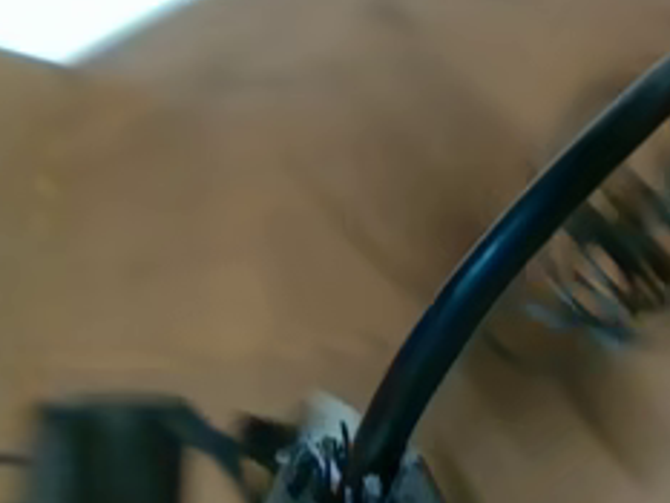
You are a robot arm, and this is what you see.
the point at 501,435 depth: 0.57 m
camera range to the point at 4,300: 1.02 m
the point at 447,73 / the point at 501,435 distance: 0.24 m
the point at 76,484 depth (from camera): 0.38 m
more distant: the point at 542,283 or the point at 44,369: The point at 44,369
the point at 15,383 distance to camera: 1.02 m
